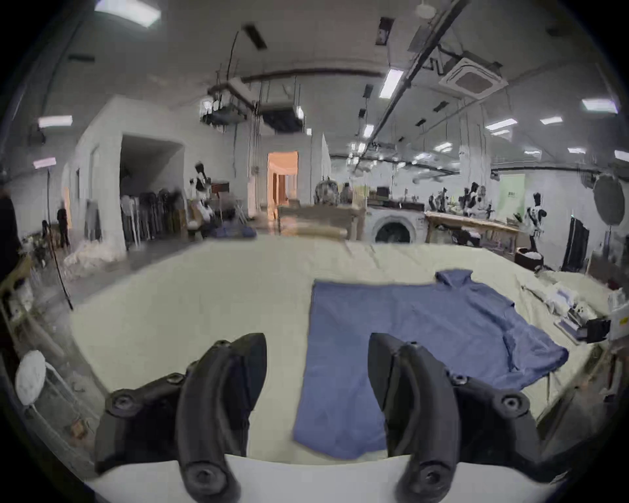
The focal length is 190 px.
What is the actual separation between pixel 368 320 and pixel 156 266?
815 mm

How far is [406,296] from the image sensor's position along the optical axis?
19.50 inches

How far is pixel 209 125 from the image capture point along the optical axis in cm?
455.8

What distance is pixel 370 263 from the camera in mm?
764

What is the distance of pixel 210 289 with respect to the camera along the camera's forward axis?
1.636ft

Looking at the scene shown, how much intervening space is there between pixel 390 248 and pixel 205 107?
21.776 ft

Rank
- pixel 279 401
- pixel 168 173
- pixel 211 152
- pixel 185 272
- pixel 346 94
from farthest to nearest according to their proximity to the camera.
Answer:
pixel 346 94 > pixel 211 152 > pixel 168 173 > pixel 185 272 > pixel 279 401

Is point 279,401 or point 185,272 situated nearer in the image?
point 279,401

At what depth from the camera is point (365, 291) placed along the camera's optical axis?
0.528 metres

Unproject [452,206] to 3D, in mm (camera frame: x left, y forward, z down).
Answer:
(-5017, 5493, -1671)

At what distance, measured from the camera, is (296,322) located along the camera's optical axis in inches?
15.82

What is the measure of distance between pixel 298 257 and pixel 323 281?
25.1 centimetres

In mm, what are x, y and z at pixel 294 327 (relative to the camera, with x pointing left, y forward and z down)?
(45, 382, 165)

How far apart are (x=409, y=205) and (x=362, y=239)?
55.6 cm

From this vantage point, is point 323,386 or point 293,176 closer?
point 323,386

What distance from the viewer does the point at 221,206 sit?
4997 mm

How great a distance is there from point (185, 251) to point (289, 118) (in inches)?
223.56

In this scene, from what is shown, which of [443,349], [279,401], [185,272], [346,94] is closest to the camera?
[279,401]

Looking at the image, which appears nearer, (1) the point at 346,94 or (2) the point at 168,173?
(2) the point at 168,173

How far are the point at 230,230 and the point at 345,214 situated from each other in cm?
107.3

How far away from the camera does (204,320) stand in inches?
14.59

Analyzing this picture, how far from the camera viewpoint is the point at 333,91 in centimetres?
558.4

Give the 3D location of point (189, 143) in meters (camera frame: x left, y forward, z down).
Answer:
(3.373, 3.738, -2.946)
